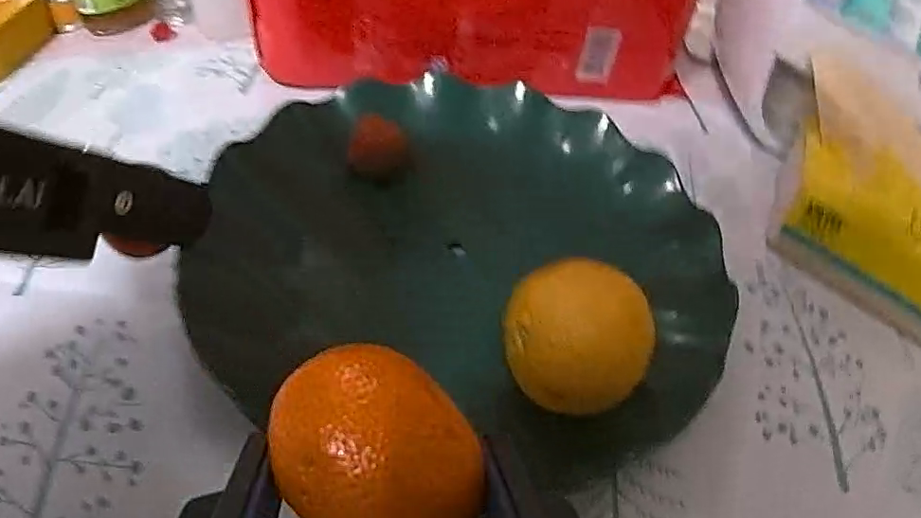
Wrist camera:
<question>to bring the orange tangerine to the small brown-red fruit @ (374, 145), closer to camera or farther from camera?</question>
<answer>Farther.</answer>
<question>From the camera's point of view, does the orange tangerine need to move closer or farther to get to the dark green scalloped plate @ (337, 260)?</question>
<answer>Farther.</answer>
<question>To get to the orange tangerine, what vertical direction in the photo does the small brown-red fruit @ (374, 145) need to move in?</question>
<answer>Down.</answer>
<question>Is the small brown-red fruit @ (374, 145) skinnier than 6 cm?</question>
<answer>Yep.</answer>
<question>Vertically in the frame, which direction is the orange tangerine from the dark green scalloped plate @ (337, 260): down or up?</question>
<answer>Down.</answer>
